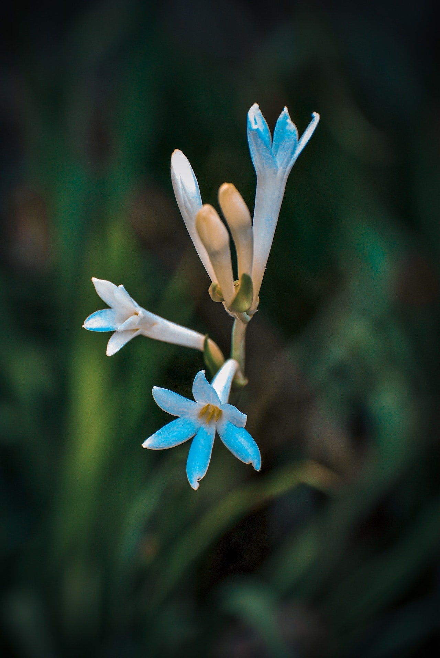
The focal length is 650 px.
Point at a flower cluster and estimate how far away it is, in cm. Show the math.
Position in the image: (220, 290)
Endpoints: (191, 485), (257, 106)
Size in the image = √((257 − 191)² + (485 − 106)²) = 385 px
Real size ≈ 11.5 cm
Distance = focal length × real size ÷ size in the image = 650 × 11.5 ÷ 385 = 19.4 cm
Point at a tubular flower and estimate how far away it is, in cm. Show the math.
Position in the image: (271, 179)
Endpoints: (253, 310), (285, 108)
Size in the image = √((285 − 253)² + (310 − 108)²) = 205 px
Real size ≈ 6.1 cm
Distance = focal length × real size ÷ size in the image = 650 × 6.1 ÷ 205 = 19.3 cm
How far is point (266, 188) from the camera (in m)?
0.195
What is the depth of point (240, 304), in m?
0.195
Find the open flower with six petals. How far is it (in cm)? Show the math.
Position in the image: (204, 423)
Endpoints: (195, 377), (255, 469)
Size in the image = √((255 − 195)² + (469 − 377)²) = 110 px
Real size ≈ 3.1 cm
Distance = focal length × real size ÷ size in the image = 650 × 3.1 ÷ 110 = 18.3 cm
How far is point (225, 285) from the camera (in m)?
0.200
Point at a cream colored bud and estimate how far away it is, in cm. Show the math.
Position in the image: (217, 248)
Endpoints: (205, 204), (231, 302)
Size in the image = √((231 − 205)² + (302 − 204)²) = 101 px
Real size ≈ 2.9 cm
Distance = focal length × real size ÷ size in the image = 650 × 2.9 ÷ 101 = 18.7 cm
